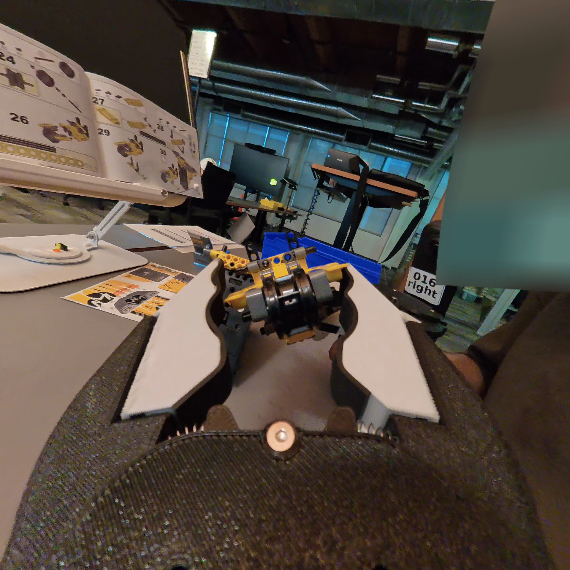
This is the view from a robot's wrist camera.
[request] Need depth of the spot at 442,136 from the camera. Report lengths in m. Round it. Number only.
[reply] 4.3
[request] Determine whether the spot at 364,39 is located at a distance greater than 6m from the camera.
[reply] No.
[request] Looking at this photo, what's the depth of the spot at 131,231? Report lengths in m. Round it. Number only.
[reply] 0.6
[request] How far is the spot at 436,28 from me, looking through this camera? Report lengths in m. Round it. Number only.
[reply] 2.0
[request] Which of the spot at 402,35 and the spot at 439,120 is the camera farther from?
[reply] spot at 439,120
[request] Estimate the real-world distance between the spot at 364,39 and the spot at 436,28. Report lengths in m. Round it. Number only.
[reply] 1.6
